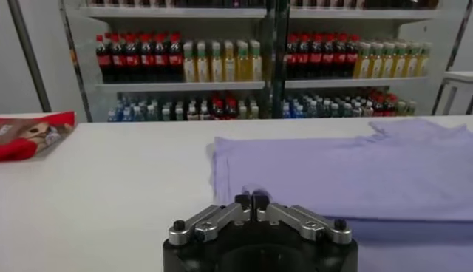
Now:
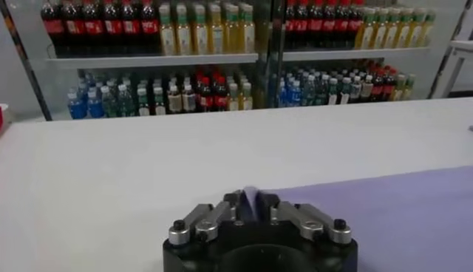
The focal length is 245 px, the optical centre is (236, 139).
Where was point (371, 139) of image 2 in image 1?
[305, 140]
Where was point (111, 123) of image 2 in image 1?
[137, 125]
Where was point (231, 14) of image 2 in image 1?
[242, 49]
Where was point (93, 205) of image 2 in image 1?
[122, 163]
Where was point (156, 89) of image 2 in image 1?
[177, 110]
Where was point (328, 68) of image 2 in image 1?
[332, 95]
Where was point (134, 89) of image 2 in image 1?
[160, 109]
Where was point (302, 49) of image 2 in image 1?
[304, 78]
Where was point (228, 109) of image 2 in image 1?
hidden
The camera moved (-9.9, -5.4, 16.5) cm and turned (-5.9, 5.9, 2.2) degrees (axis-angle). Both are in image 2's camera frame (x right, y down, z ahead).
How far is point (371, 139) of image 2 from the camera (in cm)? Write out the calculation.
Match in image 1: (305, 140)
Lens distortion: small
Corrected for the turn = (305, 140) rotated by (5.9, -5.9, -2.2) degrees = (278, 113)
Disparity in x = 278 − 371 = -93 px
Pixels from centre = 278 − 236 = 42 px
Depth = (focal length × move right − pixels from centre × move ahead) ÷ disparity = (245 × (-9.9) − 42 × 16.5) ÷ (-93) = (-2425.5 − 693) ÷ (-93) = -3118.5 ÷ (-93) = 33.5 cm
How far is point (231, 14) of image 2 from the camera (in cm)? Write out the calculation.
Match in image 1: (242, 49)
Lens distortion: small
Corrected for the turn = (242, 49) rotated by (5.9, -5.9, -2.2) degrees = (212, 19)
Disparity in x = 212 − 231 = -19 px
Pixels from centre = 212 − 236 = -24 px
Depth = (focal length × move right − pixels from centre × move ahead) ÷ disparity = (245 × (-9.9) − (-24) × 16.5) ÷ (-19) = (-2425.5 − (-396)) ÷ (-19) = -2029.5 ÷ (-19) = 106.8 cm
